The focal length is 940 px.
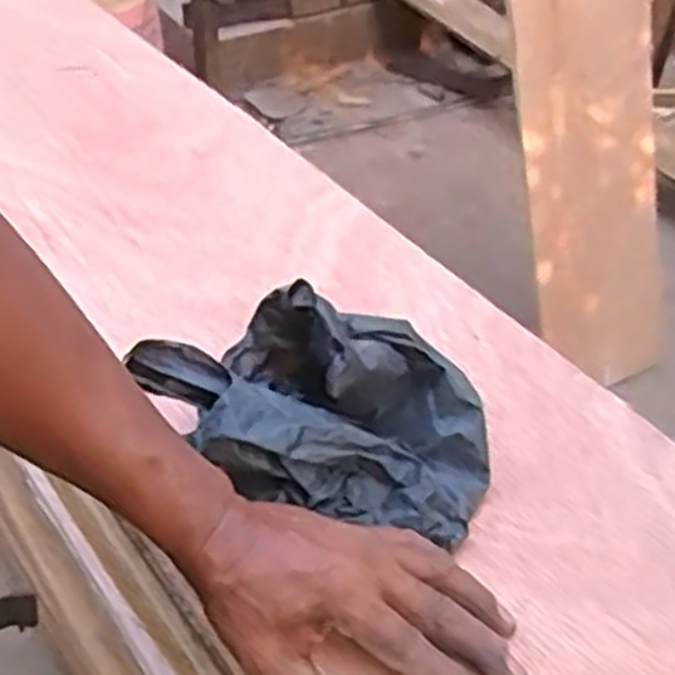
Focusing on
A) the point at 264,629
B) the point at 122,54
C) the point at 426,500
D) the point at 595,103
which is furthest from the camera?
the point at 595,103

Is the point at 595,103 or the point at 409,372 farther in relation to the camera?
the point at 595,103

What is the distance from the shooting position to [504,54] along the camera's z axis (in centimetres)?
264.1

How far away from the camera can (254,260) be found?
0.76 metres

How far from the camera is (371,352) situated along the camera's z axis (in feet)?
1.88

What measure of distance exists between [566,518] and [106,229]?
45.3 cm

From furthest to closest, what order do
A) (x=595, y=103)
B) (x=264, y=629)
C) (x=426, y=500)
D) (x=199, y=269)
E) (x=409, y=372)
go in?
(x=595, y=103) > (x=199, y=269) > (x=409, y=372) > (x=426, y=500) > (x=264, y=629)

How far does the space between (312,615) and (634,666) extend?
6.89 inches

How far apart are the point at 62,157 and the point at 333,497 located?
525mm

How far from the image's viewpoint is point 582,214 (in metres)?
1.77

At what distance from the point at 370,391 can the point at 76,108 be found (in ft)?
1.83

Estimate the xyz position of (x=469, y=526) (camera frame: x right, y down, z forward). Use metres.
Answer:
(0.078, 0.113, 0.554)

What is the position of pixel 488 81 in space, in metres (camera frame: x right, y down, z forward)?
(0.433, -0.732, 2.806)

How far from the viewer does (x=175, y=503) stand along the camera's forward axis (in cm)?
47.2

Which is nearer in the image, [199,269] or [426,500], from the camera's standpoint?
[426,500]

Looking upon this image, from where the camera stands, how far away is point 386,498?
542 millimetres

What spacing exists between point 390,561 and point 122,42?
0.82 metres

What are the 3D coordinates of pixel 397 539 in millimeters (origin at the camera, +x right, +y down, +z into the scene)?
(33, 111, 508)

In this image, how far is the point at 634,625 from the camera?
1.674ft

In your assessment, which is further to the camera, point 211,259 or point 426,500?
point 211,259

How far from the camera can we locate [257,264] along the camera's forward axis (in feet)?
2.48

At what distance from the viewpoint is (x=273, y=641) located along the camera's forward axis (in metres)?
0.46

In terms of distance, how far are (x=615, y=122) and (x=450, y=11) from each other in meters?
1.12
